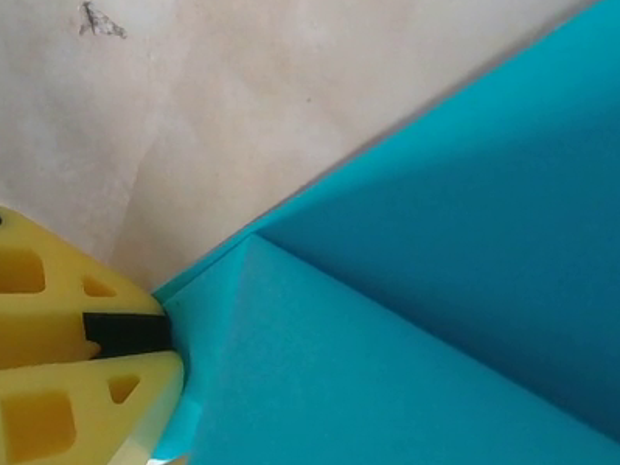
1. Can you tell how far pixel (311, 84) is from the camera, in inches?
Close to 3.1 in.
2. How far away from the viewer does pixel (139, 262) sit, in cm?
It's 12.6 cm away.
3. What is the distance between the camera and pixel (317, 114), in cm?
I'd say 7.9 cm.
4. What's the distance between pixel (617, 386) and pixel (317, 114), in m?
0.047 m or so.
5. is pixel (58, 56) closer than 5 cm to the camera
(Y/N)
N
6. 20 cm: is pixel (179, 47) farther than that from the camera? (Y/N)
N
